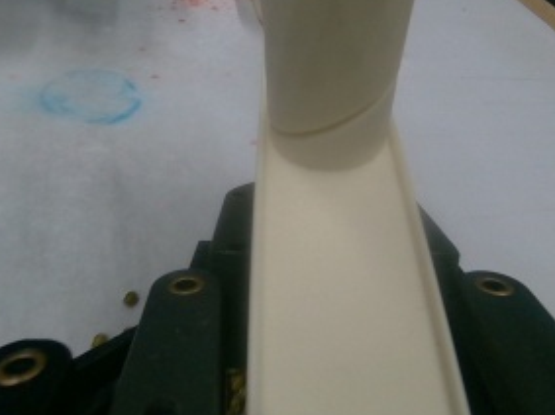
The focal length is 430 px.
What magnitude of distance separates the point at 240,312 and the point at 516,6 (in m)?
0.468

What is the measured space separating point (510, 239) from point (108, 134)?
0.196m

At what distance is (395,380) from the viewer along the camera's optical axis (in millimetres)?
64

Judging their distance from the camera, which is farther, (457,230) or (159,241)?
(457,230)

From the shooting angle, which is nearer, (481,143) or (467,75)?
(481,143)

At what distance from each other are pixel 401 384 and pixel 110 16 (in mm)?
284

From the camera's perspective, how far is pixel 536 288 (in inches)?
7.17

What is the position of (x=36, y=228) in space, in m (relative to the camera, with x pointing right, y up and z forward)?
(-0.091, -0.008, 0.160)

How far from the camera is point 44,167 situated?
0.181 metres

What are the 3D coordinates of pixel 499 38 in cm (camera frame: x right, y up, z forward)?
(18.7, 14.3, 35.6)

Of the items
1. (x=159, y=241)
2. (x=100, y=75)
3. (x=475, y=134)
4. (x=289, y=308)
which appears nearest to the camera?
(x=289, y=308)

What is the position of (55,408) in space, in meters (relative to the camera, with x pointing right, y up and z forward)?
(-0.029, -0.026, 0.055)

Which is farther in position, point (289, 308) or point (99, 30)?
point (99, 30)

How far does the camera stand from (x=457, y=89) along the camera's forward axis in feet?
0.938

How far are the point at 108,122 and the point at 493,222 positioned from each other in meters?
0.192

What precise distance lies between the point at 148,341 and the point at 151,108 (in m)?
0.179

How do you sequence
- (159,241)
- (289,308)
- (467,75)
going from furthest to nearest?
(467,75) → (159,241) → (289,308)

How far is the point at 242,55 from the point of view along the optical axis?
26.6 cm

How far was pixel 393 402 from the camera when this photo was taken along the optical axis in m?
0.062

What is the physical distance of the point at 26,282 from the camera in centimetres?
14.5

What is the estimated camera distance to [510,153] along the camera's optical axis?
247 millimetres

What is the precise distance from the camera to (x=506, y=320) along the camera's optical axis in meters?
0.065

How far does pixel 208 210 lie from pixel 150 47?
132mm
